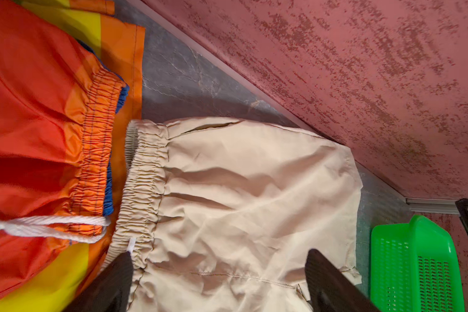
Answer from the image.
The approach-axis offset between the TCP and the drawstring seen at (26, 226) is 5.5 cm.
From the end effector fingertips to the beige shorts seen at (242, 193) it is 24.5 cm.
The lateral correction needed for the drawstring seen at (26, 226) is to the left.
